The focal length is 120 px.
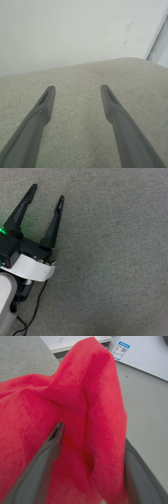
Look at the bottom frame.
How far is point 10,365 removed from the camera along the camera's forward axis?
0.146 metres

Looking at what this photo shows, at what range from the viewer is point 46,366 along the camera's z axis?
0.175 metres

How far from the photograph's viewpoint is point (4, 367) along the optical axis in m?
0.142

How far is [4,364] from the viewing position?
0.143 m

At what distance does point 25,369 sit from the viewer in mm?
153

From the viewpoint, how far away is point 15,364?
150mm

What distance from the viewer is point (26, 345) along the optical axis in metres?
0.174

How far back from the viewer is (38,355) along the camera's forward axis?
0.580ft
